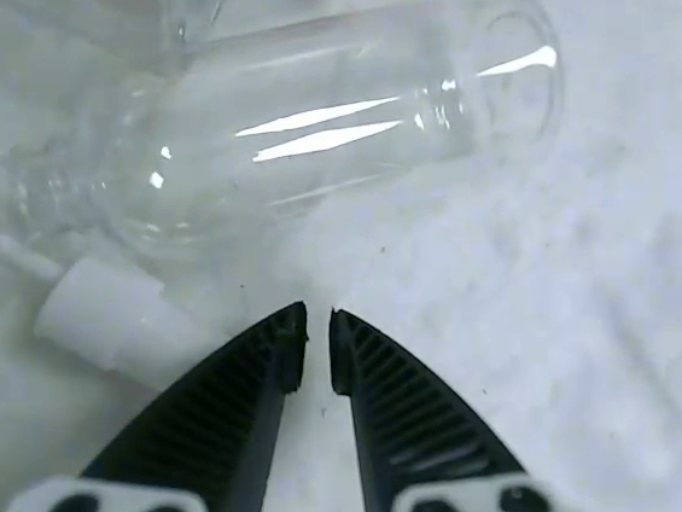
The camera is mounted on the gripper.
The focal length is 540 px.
From where the picture was taken, the point at (635, 323) is about 16 cm away.
Between the point at (363, 401) and the point at (413, 77), the one that lies farther from the camera is the point at (413, 77).
The estimated depth of the point at (415, 285) from the camera is 16 cm.
As far as I can tell, the point at (641, 102) is 17 cm from the camera.
The estimated depth of the point at (308, 326) from the camera is 15 cm.
